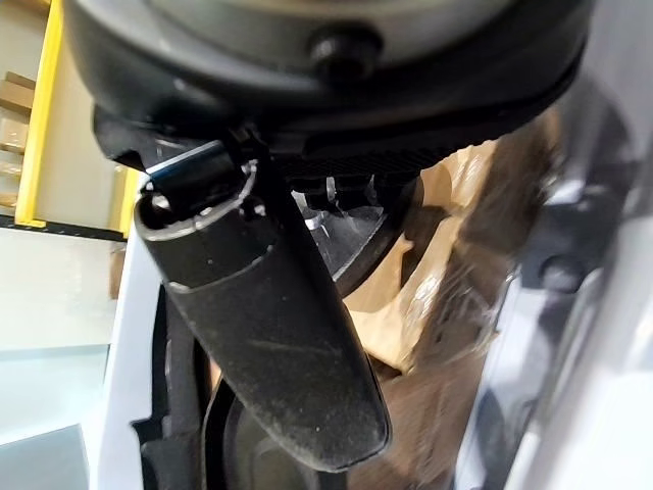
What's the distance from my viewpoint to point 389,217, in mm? The camera is 130 mm from point 389,217.
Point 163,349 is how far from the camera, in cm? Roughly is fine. The camera is 34 cm from point 163,349.
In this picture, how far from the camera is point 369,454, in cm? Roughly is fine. I'd estimate 7 cm.
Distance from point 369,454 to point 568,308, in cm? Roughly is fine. Best guess: 19 cm.
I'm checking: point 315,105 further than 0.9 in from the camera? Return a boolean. true
